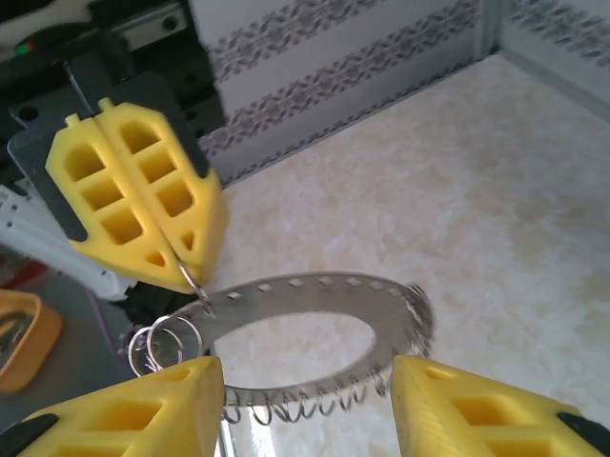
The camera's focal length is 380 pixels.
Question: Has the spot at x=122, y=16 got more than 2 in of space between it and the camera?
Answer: Yes

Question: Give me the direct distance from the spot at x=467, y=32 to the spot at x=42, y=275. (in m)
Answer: 1.032 m

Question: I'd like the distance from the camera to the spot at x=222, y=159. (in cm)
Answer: 80.1 cm

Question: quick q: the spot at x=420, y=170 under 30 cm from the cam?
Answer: No

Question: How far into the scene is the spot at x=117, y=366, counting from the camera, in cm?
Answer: 59.8 cm

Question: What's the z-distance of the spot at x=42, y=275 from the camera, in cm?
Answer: 78.6 cm

